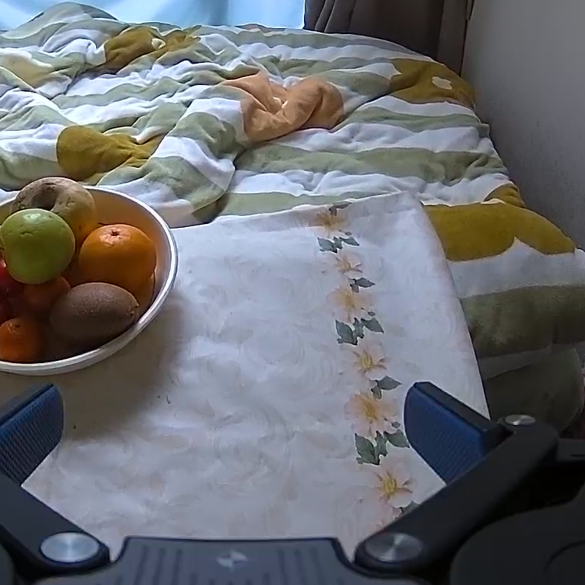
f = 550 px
[request] Compute the norm of the vector from the kiwi @ 92,314 to the green apple @ 35,238.
[A] 375 mm
[B] 211 mm
[C] 118 mm
[D] 67 mm
[reply] D
[request] The kiwi @ 92,314 width?
[A] 56 mm
[B] 122 mm
[reply] A
[request] Checking: how far is the kiwi @ 92,314 from my camera right now?
[A] 357 mm
[B] 686 mm
[reply] A
